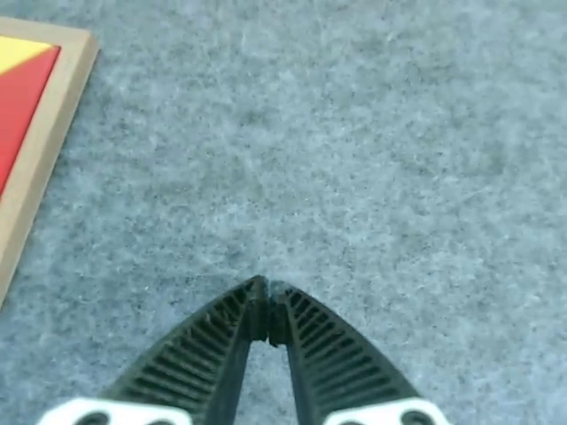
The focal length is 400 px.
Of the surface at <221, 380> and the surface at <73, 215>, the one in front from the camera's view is the surface at <221, 380>.
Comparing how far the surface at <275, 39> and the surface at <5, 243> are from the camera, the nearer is the surface at <5, 243>.
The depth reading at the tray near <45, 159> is 6.2 in.
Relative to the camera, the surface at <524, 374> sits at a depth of 5.4 in.
